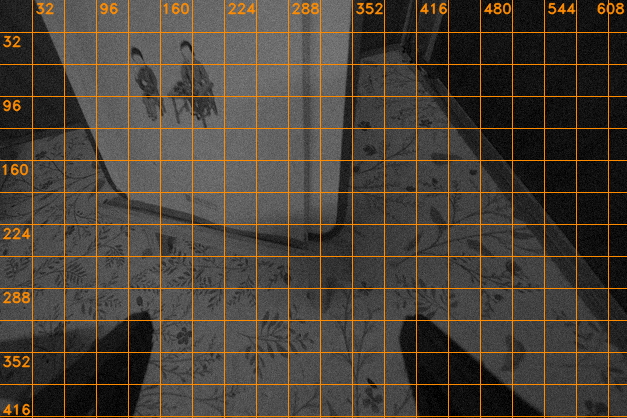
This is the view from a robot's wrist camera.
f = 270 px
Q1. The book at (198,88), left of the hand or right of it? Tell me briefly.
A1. Going by the photo, left.

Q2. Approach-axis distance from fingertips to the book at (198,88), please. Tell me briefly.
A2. 99 mm along the approach axis.

